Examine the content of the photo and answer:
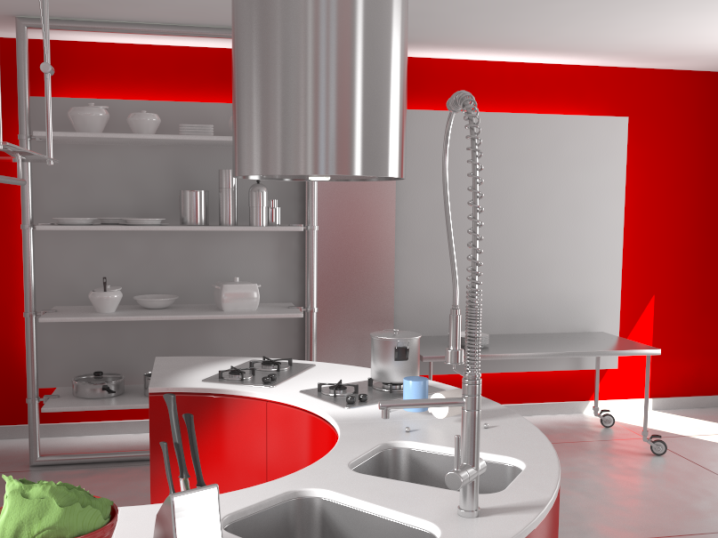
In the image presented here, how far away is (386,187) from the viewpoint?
5207 millimetres

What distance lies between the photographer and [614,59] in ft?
18.4

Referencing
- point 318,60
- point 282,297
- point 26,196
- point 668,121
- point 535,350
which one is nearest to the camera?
point 318,60

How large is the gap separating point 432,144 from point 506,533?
3.97 metres

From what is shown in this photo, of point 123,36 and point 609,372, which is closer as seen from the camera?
point 123,36

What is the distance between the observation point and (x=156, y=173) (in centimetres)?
496

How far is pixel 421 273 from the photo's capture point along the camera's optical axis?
5.38 m

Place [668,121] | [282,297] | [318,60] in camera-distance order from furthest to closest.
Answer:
[668,121]
[282,297]
[318,60]

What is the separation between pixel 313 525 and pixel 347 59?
152 cm

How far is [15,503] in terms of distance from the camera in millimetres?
1293

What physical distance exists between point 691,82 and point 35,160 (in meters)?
5.63

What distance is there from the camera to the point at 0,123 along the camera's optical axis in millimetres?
1121

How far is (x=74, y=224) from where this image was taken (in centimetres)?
439

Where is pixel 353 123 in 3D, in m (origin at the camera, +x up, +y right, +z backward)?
(0.49, -0.02, -2.66)

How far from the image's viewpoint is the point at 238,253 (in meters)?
5.11

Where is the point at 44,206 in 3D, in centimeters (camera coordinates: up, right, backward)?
(38, -193, -484)

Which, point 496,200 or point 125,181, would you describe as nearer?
point 125,181

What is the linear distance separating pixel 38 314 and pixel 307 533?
3.25m

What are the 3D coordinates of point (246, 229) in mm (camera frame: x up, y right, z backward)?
(225, -650, -4534)

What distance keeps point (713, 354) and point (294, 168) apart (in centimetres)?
480

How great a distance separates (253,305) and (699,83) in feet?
12.5

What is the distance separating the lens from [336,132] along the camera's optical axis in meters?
2.64

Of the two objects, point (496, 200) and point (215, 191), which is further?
point (496, 200)
